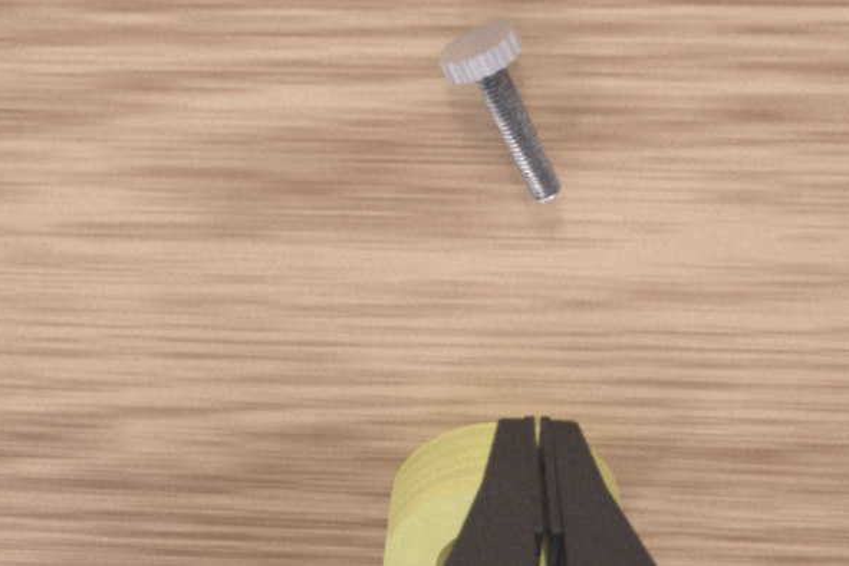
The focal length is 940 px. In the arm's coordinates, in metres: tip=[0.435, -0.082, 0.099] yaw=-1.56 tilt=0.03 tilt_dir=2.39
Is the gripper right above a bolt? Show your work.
Bolt: at (487, 66)
Spot straight below the gripper: (520, 139)
Offset right in the image ≈ -0.006 m
Offset up in the image ≈ 0.015 m
Image right, in the arm's axes = (cos(yaw), sin(yaw)) = (cos(-1.56), sin(-1.56)) = (0.011, -1.000)
Image up, in the arm's axes = (-sin(yaw), cos(yaw)) = (1.000, 0.011)
Move = offset right × image right + offset up × image up = -0.006 × (0.011, -1.000) + 0.015 × (1.000, 0.011) = (0.015, 0.006) m
New position = tip + move = (0.435, -0.082) + (0.015, 0.006) = (0.450, -0.076) m
Distance to move = √(0.015² + 0.006²) = 0.016 m
Lined up (within 0.02 m)? 0.016 < 0.02, so yes
